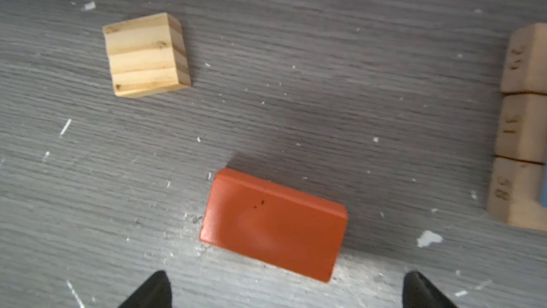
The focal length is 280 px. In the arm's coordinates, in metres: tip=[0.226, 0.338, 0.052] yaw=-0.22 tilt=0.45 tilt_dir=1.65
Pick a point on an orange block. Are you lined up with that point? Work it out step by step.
Orange block: pixel (273, 224)
Spot straight below the gripper: (293, 248)
Error right in the picture ≈ -0.008 m
Error up in the picture ≈ 0.010 m
Picture right, in the arm's axes = (cos(yaw), sin(yaw)) = (cos(-0.22), sin(-0.22)) = (0.976, -0.218)
Picture up, in the arm's axes = (-sin(yaw), cos(yaw)) = (0.218, 0.976)
Move = error right × picture right + error up × picture up = -0.008 × (0.976, -0.218) + 0.010 × (0.218, 0.976) = (-0.006, 0.012) m
New position = tip + move = (0.226, 0.338) + (-0.006, 0.012) = (0.220, 0.350) m
Distance to move = √((-0.006)² + 0.012²) = 0.013 m
Lined up (within 0.02 m)? 0.013 < 0.02, so yes
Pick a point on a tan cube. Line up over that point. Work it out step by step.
Tan cube: pixel (147, 54)
Spot straight below the gripper: (293, 248)
Error right in the picture ≈ -0.063 m
Error up in the picture ≈ 0.078 m
Picture right, in the arm's axes = (cos(yaw), sin(yaw)) = (cos(-0.22), sin(-0.22)) = (0.976, -0.218)
Picture up, in the arm's axes = (-sin(yaw), cos(yaw)) = (0.218, 0.976)
Move = error right × picture right + error up × picture up = -0.063 × (0.976, -0.218) + 0.078 × (0.218, 0.976) = (-0.044, 0.090) m
New position = tip + move = (0.226, 0.338) + (-0.044, 0.090) = (0.182, 0.428) m
Distance to move = √((-0.044)² + 0.090²) = 0.100 m
Lined up before moving (within 0.02 m)? 0.100 ≥ 0.02, so no
